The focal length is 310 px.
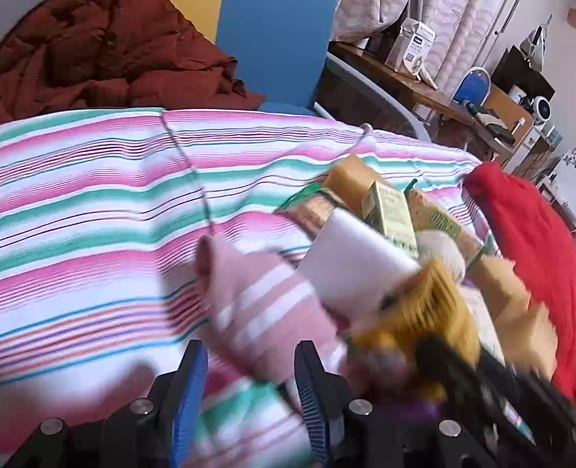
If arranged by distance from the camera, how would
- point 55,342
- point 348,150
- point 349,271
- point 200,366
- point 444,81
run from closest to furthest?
1. point 200,366
2. point 55,342
3. point 349,271
4. point 348,150
5. point 444,81

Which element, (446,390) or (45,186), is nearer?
(446,390)

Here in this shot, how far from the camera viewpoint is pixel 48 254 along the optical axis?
158mm

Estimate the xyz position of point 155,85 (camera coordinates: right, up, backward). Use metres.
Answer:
(-0.227, 0.275, -0.469)

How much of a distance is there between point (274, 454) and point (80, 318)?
5.22 inches

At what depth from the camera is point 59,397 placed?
0.109 m

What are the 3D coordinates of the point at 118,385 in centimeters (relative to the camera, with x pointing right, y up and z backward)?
(-8.7, -7.8, -12.8)

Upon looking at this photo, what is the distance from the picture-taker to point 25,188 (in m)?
0.185

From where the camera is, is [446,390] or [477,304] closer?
[446,390]

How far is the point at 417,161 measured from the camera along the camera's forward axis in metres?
0.466

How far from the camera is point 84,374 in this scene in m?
0.123

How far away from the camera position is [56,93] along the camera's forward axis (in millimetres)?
473

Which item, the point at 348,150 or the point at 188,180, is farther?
the point at 348,150

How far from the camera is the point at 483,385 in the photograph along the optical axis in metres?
0.103

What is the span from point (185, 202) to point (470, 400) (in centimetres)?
22.4

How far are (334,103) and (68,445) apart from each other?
45.17 inches

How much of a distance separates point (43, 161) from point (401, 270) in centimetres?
30.8

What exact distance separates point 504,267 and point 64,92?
2.579ft

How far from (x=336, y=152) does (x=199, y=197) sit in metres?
0.201

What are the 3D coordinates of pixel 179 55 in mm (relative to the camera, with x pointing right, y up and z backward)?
(-206, 374, -524)

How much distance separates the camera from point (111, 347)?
139mm

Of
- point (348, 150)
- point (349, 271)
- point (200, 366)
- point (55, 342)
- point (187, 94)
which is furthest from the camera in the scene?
point (187, 94)

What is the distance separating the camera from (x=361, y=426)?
0.222ft
